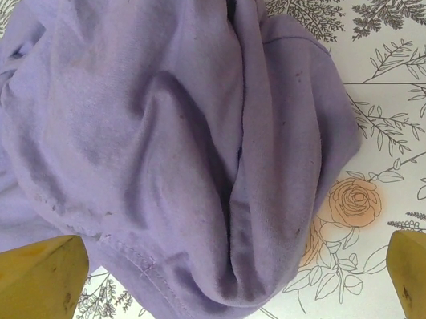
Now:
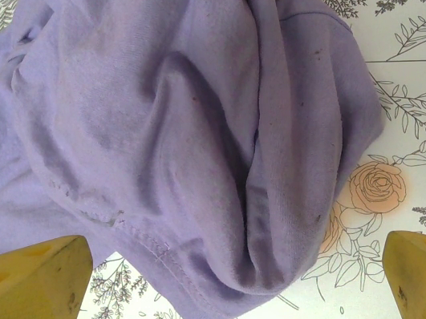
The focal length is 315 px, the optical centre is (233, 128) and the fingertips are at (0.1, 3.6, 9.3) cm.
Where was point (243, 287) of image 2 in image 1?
[226, 300]
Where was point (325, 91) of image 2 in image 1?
[305, 111]
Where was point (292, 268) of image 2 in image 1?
[273, 281]
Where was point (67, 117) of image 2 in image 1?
[57, 132]
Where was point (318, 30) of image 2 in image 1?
[299, 54]
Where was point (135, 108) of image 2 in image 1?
[123, 125]
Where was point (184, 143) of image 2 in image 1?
[170, 159]
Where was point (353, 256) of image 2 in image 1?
[332, 269]
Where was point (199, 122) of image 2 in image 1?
[185, 139]
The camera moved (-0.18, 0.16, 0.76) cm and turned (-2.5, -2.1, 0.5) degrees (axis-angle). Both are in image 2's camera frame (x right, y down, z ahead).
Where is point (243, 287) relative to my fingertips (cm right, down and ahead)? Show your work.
Same point in image 1: (226, 300)
Lens distortion: small
Corrected for the turn = (226, 300) rotated by (2.5, 2.1, -0.5) degrees = (239, 283)
Shift in x = 239 - 243 = -4 px, too small to triangulate
Depth ≈ 13.3 cm
Right of the camera = (x - centre x) × depth / focal length = (243 - 233) × 13.3 / 315 = 0.4 cm
Down from the camera = (y - centre y) × depth / focal length = (287 - 128) × 13.3 / 315 = 6.7 cm
Offset = (right, down, depth) - fingertips = (0.4, 6.7, 13.3) - (0.1, 3.6, 9.3) = (0.3, 3.1, 4.0) cm
Would the fingertips close on that exact spot? no
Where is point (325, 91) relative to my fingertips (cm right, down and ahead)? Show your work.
Same point in image 1: (305, 111)
Lens distortion: small
Corrected for the turn = (305, 111) rotated by (2.5, 2.1, -0.5) degrees = (317, 96)
Shift in x = 317 - 325 = -8 px, too small to triangulate
Depth ≈ 15.1 cm
Right of the camera = (x - centre x) × depth / focal length = (325 - 233) × 15.1 / 315 = 4.4 cm
Down from the camera = (y - centre y) × depth / focal length = (91 - 128) × 15.1 / 315 = -1.8 cm
Offset = (right, down, depth) - fingertips = (4.4, -1.8, 15.1) - (0.1, 3.6, 9.3) = (4.3, -5.4, 5.8) cm
Would the fingertips close on that exact spot? no
